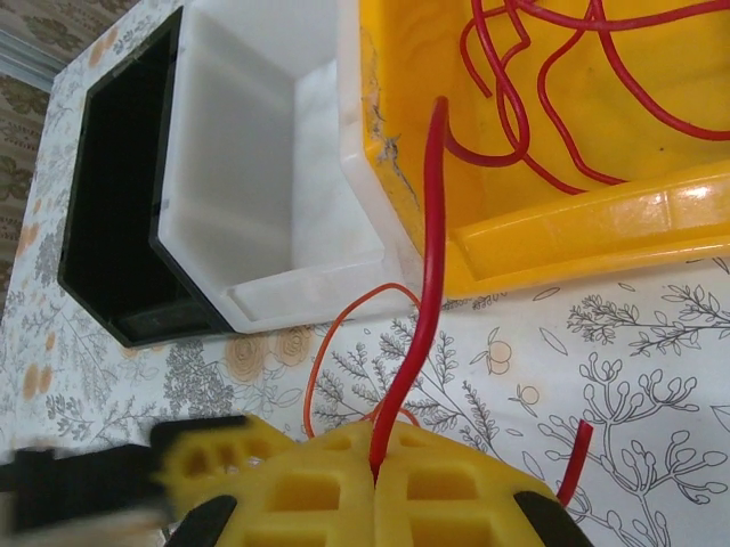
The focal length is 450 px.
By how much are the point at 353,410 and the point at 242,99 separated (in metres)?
0.18

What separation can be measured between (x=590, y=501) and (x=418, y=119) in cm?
14.6

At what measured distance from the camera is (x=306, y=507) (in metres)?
0.07

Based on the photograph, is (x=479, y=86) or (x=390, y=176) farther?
(x=479, y=86)

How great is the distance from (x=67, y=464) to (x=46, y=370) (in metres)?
0.40

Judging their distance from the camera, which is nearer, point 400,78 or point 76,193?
point 400,78

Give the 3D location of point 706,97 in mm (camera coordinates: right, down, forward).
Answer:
(117, -61, 152)

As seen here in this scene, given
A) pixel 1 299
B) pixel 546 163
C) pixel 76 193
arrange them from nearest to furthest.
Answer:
pixel 546 163, pixel 76 193, pixel 1 299

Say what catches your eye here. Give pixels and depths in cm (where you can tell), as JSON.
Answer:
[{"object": "single red cable", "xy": [424, 296]}, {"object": "yellow bin", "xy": [570, 234], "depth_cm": 13.5}]

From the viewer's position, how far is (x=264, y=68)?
26.5cm

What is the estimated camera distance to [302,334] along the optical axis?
25.0 centimetres

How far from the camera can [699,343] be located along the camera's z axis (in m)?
0.14

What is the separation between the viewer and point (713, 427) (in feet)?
0.45

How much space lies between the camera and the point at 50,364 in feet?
1.49

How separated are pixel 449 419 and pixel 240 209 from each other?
14.4cm

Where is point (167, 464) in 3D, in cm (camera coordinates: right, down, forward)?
(-6.7, 6.4, 14.8)

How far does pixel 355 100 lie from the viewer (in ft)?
0.48

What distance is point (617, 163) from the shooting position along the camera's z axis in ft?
0.54
